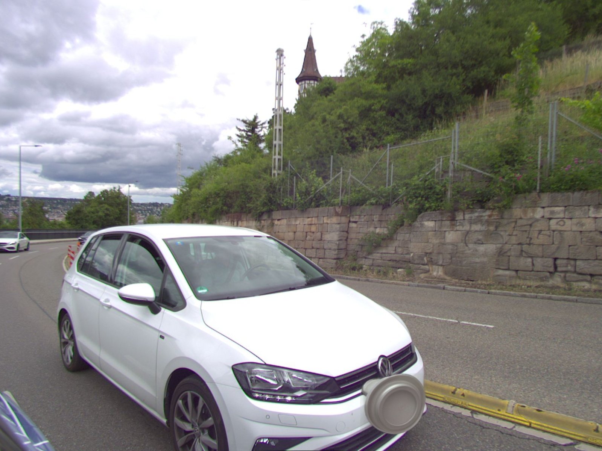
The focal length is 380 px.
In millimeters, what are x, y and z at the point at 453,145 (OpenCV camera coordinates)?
(5575, -2846, 13609)

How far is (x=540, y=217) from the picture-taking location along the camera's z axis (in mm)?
8617

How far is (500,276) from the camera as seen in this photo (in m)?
9.10

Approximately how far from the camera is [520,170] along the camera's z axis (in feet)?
31.3

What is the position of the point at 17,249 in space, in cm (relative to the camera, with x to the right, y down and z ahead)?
(-1990, 167, 2676)

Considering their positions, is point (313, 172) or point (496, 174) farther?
point (313, 172)

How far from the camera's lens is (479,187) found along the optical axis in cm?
1013

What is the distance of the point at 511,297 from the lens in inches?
335

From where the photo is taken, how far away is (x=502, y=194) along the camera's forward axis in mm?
9422

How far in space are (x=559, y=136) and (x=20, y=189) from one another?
162ft

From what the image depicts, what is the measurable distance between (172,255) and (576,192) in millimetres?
8423

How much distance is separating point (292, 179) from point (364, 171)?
318 centimetres

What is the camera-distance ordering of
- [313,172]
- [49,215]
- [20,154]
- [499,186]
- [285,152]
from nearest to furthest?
1. [499,186]
2. [313,172]
3. [285,152]
4. [20,154]
5. [49,215]

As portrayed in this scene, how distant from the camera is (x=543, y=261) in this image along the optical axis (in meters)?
8.53

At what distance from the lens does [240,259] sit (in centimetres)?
429

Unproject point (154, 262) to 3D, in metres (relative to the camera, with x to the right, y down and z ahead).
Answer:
(-1.83, 0.45, 4.70)

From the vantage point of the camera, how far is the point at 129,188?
7246cm

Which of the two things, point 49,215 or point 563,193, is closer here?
point 563,193

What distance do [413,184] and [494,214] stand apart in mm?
2936

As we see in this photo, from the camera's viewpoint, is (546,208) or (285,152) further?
(285,152)

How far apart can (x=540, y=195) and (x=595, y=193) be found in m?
1.03

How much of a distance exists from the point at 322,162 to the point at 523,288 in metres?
10.6

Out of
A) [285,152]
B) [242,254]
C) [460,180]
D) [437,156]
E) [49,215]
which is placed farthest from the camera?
[49,215]
